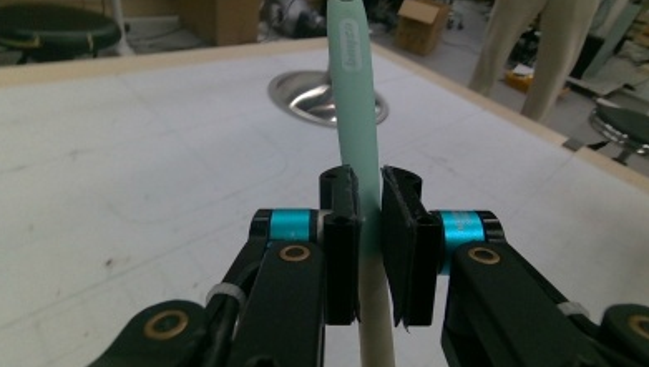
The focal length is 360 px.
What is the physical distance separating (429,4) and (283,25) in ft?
3.838

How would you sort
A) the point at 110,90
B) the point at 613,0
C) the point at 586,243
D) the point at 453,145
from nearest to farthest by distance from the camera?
the point at 586,243, the point at 110,90, the point at 453,145, the point at 613,0

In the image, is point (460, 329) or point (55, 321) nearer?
point (460, 329)

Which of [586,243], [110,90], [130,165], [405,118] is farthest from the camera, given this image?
[405,118]

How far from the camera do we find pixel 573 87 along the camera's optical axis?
2929mm

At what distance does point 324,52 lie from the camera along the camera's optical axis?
22.65 inches

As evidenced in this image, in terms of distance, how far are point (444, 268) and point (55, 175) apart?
11.46 inches

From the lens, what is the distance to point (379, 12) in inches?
131.67

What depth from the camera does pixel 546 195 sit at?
364 millimetres

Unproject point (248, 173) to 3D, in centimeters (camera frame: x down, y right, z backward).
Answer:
(-0.8, -6.4, -30.4)

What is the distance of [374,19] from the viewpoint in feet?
11.043

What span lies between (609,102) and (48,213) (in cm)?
357.3

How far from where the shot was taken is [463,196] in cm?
33.5

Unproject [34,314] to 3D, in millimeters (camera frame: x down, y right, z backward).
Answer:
(67, -148, -187)

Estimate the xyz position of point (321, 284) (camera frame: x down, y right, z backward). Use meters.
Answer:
(0.018, -0.001, -0.063)

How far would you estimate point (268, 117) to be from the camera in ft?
1.259

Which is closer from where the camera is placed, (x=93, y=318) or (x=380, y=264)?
(x=380, y=264)

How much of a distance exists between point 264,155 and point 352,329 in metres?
0.178

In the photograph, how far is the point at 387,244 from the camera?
91mm

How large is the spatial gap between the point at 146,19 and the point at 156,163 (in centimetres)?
259.1

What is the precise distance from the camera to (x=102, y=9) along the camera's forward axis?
176.1cm

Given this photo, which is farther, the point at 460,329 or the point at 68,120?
the point at 68,120

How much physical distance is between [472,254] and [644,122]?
151.7cm
